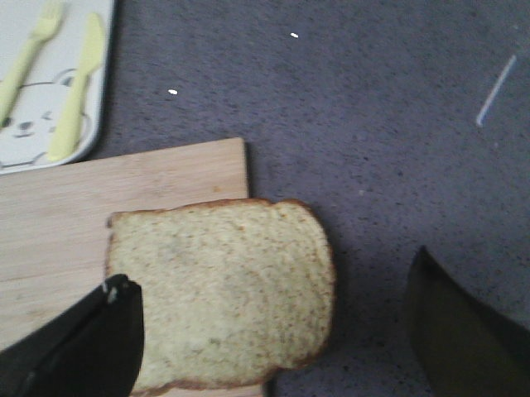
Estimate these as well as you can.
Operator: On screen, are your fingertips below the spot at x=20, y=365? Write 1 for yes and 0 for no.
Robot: 0.
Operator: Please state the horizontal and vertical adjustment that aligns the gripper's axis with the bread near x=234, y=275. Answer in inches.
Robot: Shift 0.8 inches left and 2.7 inches down.
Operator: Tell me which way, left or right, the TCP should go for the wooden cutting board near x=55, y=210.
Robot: It's left for the wooden cutting board near x=55, y=210.
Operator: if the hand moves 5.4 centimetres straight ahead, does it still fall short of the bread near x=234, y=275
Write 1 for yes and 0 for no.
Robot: 1
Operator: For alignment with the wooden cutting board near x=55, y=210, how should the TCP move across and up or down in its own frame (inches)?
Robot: It's 6.2 inches left and 2.0 inches down.
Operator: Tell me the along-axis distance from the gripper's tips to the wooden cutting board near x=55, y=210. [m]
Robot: Approx. 0.182 metres.
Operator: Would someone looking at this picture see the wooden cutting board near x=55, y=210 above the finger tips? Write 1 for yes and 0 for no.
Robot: 1.
